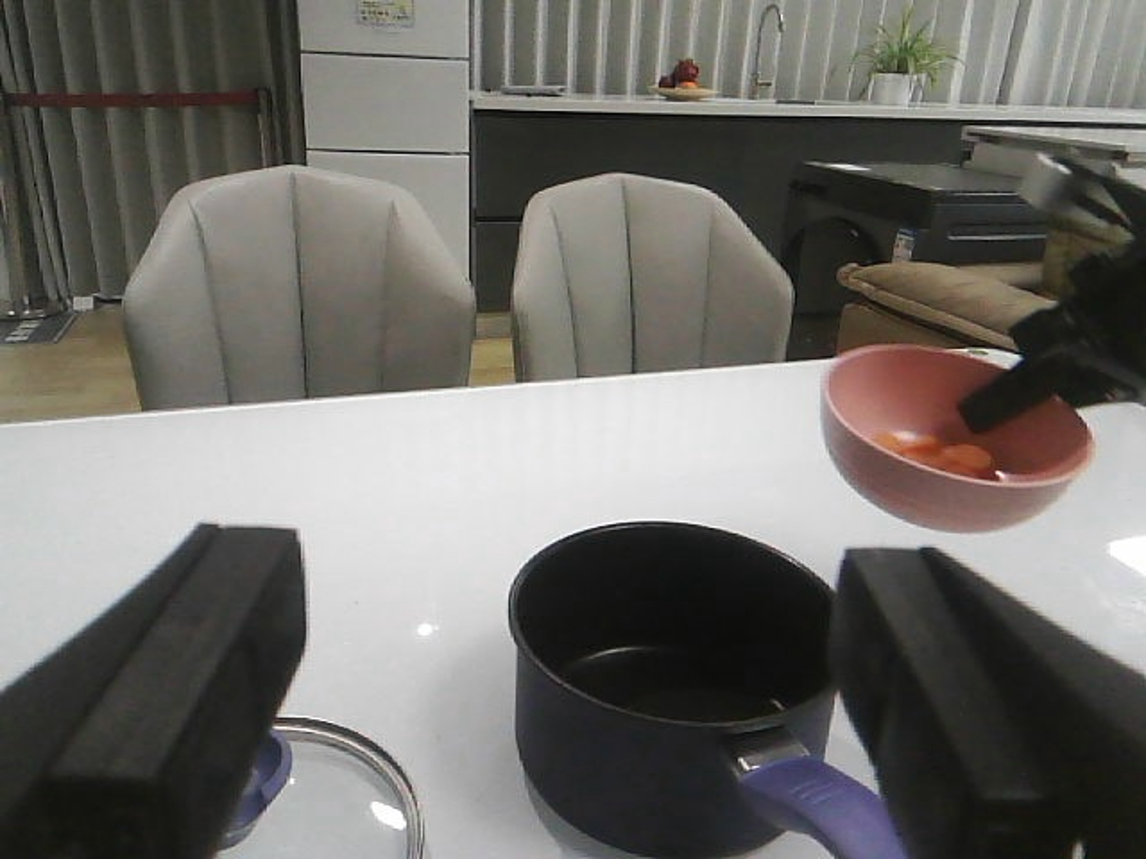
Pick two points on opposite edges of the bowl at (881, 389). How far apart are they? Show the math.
True size ≈ 12.6 cm
Opposite edges: (824, 379), (1056, 495)
Size in the image = √((1056 - 824)² + (495 - 379)²) = 259 px
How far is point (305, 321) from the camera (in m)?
1.36
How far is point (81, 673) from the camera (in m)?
0.08
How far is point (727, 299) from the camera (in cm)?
145.9
